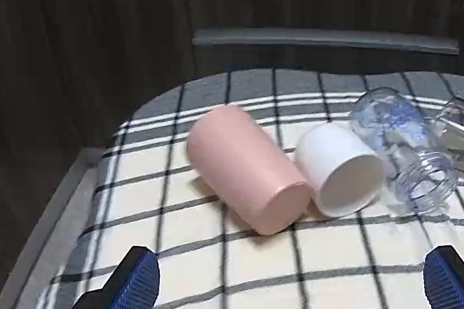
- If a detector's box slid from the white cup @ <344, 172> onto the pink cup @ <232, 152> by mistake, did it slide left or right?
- Left
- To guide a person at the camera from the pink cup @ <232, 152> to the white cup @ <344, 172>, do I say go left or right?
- Right
